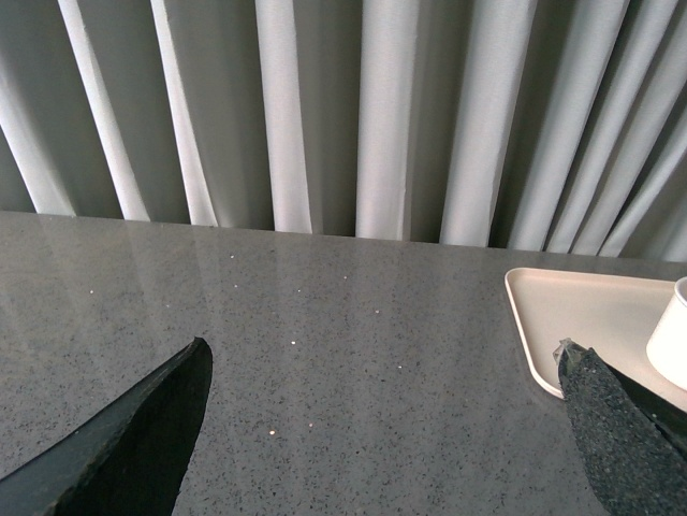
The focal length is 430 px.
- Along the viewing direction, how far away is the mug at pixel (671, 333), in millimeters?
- 394 mm.
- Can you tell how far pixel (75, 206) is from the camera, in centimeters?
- 72.6 cm.
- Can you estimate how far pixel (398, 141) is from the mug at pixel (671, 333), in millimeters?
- 371 mm.
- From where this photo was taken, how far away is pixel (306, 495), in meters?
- 0.318 m.
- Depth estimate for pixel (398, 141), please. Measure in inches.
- 22.6 in.
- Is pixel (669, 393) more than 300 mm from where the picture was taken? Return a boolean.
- True
